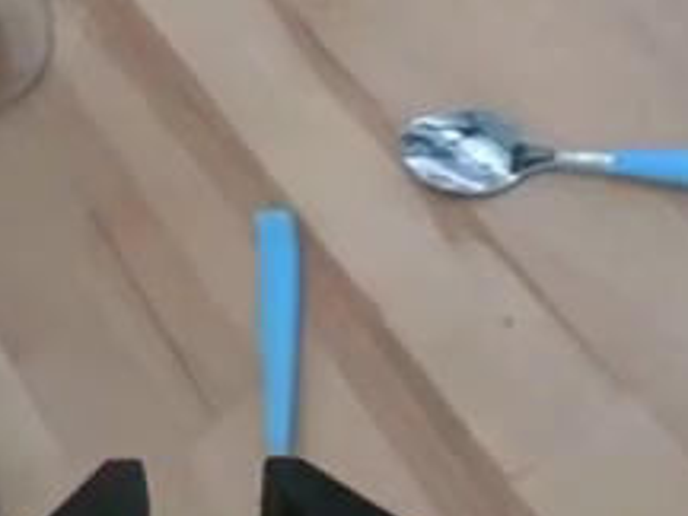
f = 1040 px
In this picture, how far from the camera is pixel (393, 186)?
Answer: 39.4 cm
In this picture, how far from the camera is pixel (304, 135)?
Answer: 41.1 cm
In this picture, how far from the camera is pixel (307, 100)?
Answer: 41.4 cm
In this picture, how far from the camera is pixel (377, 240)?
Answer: 39.1 cm
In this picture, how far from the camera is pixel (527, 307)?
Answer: 36.8 cm
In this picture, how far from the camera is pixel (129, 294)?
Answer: 42.2 cm
